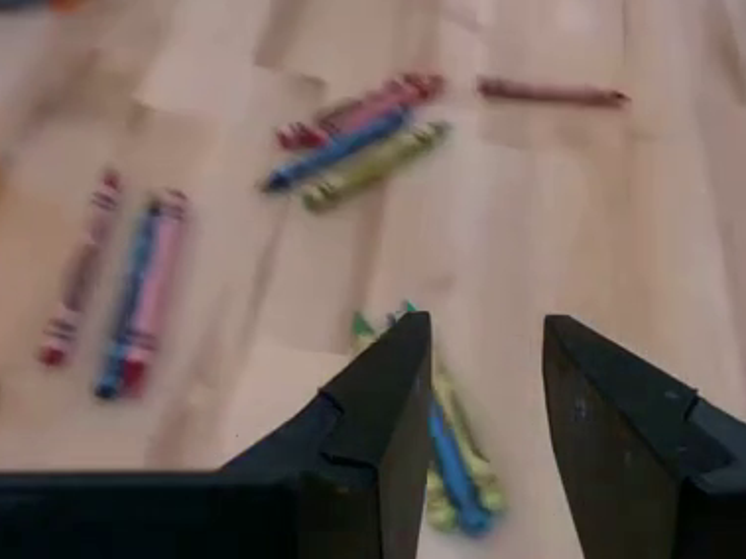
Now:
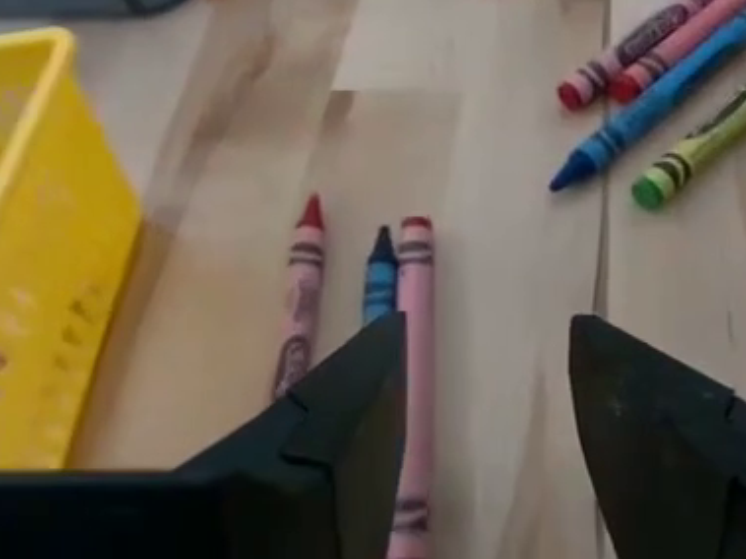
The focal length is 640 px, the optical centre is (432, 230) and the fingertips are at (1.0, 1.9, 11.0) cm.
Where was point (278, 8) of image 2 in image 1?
[106, 31]
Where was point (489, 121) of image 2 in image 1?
[233, 143]
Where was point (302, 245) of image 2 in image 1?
[100, 194]
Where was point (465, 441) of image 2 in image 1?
[184, 310]
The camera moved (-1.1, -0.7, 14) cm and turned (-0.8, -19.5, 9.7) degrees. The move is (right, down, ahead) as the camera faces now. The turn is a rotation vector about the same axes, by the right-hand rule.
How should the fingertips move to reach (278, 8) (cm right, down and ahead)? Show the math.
In image 1: (106, 31)
Lens distortion: small
Corrected for the turn = (106, 31) rotated by (0.8, 19.5, -9.7) degrees = (321, 78)
Shift in y = 78 − 8 = 70 px
Pixels from centre = 78 − 230 = -152 px
Depth = (focal length × move down − pixels from centre × move ahead) / shift = (640 × (-0.7) − (-152) × 14) / 70 = (-448 − (-2128)) / 70 = 1680 / 70 = 24.0 cm
Right of the camera = (x − centre x) × depth / focal length = (278 − 432) × 24.0 / 640 = -5.8 cm
Down from the camera = (y − centre y) × depth / focal length = (8 − 230) × 24.0 / 640 = -8.3 cm
From the fingertips = (right, down, depth) − fingertips = (-5.8, -8.3, 24.0) − (1.0, 1.9, 11.0) = (-6.8, -10.2, 13.0) cm
Between the fingers? no
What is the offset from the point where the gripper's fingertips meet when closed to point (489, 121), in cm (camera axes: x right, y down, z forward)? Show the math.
In image 1: (233, 143)
Lens distortion: small
Corrected for the turn = (233, 143) rotated by (0.8, 19.5, -9.7) degrees = (444, 153)
Shift in x = 444 − 489 = -45 px
Pixels from centre = 444 − 432 = 12 px
Depth = (focal length × move right − pixels from centre × move ahead) / shift = (640 × (-1.1) − 12 × 14) / (-45) = (-704 − 168) / (-45) = -872 / (-45) = 19.4 cm
Right of the camera = (x − centre x) × depth / focal length = (489 − 432) × 19.4 / 640 = 1.7 cm
Down from the camera = (y − centre y) × depth / focal length = (121 − 230) × 19.4 / 640 = -3.3 cm
From the fingertips = (right, down, depth) − fingertips = (1.7, -3.3, 19.4) − (1.0, 1.9, 11.0) = (0.7, -5.2, 8.4) cm
Between the fingers? no
